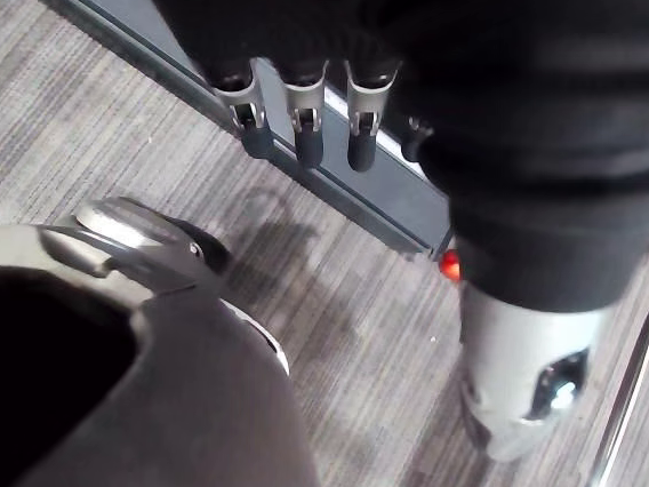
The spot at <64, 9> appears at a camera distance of 21.5 in.
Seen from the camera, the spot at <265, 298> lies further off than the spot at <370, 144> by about 16.7 in.
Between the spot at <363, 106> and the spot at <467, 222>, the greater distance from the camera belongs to the spot at <363, 106>.
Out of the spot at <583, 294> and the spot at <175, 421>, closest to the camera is the spot at <583, 294>.
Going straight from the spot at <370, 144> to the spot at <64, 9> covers 25.0 in.
